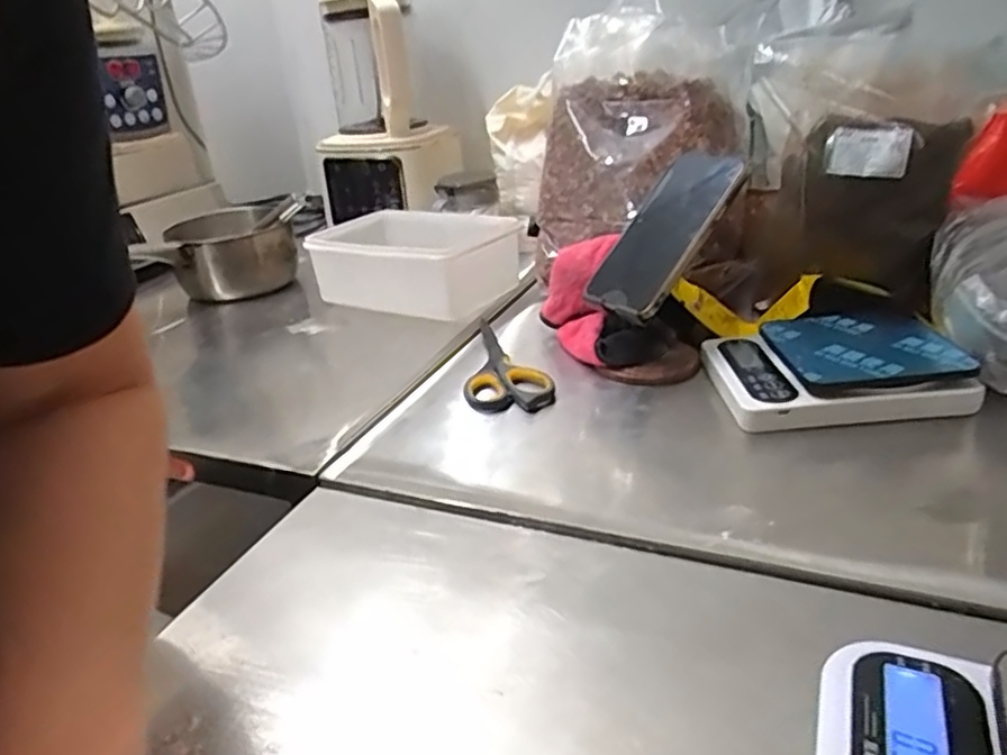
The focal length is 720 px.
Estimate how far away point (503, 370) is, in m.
0.648
